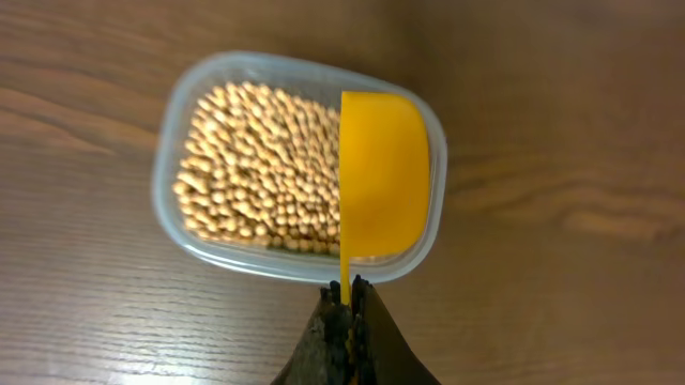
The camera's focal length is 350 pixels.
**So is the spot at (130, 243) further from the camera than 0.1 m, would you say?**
Yes.

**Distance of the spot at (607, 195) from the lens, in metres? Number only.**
0.320

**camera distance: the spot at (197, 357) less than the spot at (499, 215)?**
Yes.

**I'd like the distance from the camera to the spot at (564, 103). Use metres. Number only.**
0.317

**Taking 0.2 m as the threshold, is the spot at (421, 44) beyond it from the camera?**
Yes.

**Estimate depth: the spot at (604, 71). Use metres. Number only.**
0.328

